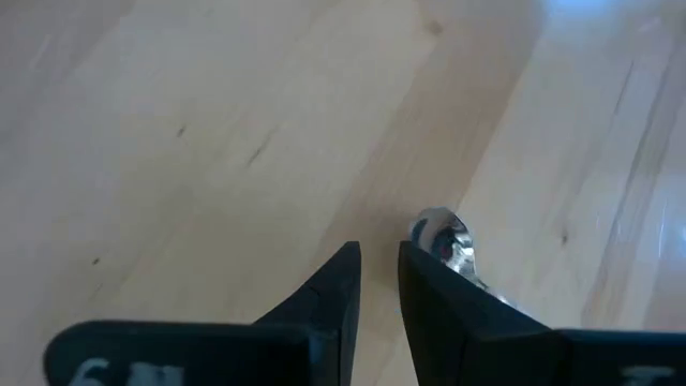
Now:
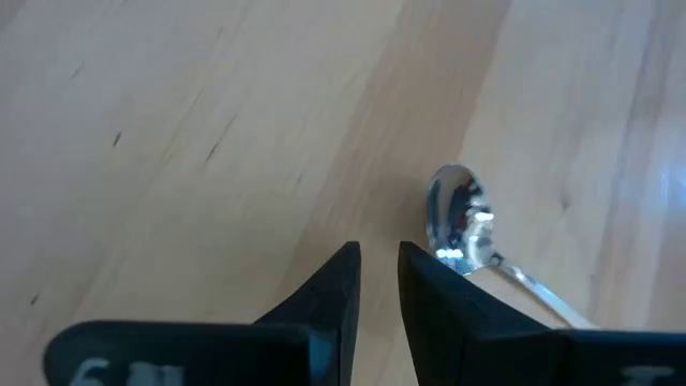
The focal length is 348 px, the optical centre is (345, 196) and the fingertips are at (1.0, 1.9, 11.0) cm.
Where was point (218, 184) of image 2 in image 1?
[254, 190]
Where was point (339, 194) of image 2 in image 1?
[352, 215]
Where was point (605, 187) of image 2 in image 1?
[602, 230]
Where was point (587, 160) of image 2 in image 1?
[587, 204]
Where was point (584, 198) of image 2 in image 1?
[581, 238]
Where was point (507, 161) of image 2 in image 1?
[508, 199]
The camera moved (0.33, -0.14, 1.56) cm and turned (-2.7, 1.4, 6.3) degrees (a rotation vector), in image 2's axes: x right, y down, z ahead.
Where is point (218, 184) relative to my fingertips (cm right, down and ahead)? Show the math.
In image 1: (254, 190)
Lens distortion: small
With the camera's turn undone = (254, 190) rotated by (2.7, -1.4, -6.3) degrees = (244, 184)
Disparity in x = 244 - 218 = 26 px
Pixels from centre = 244 - 345 = -101 px
Depth = (focal length * move right - pixels from centre * move ahead) / disparity = (348 * 0.33 - (-101) * 1.56) / 26 = (114.84 - (-157.56)) / 26 = 272.4 / 26 = 10.5 cm
Right of the camera = (x - centre x) * depth / focal length = (218 - 345) * 10.5 / 348 = -3.8 cm
Down from the camera = (y - centre y) * depth / focal length = (184 - 196) * 10.5 / 348 = -0.4 cm
Offset = (right, down, depth) - fingertips = (-3.8, -0.4, 10.5) - (1.0, 1.9, 11.0) = (-4.8, -2.3, -0.5) cm
If I closed now, would that point be between the fingertips? no
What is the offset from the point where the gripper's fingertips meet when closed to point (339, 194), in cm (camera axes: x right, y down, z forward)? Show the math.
In image 1: (352, 215)
Lens distortion: small
With the camera's turn undone = (352, 215) rotated by (2.7, -1.4, -6.3) degrees = (345, 198)
Disparity in x = 345 - 339 = 6 px, too small to triangulate
Depth by eye ~ 11.8 cm
Right of the camera = (x - centre x) * depth / focal length = (339 - 345) * 11.8 / 348 = -0.2 cm
Down from the camera = (y - centre y) * depth / focal length = (194 - 196) * 11.8 / 348 = -0.1 cm
Offset = (right, down, depth) - fingertips = (-0.2, -0.1, 11.8) - (1.0, 1.9, 11.0) = (-1.2, -2.0, 0.8) cm
If I closed now, would that point be between the fingertips? maybe
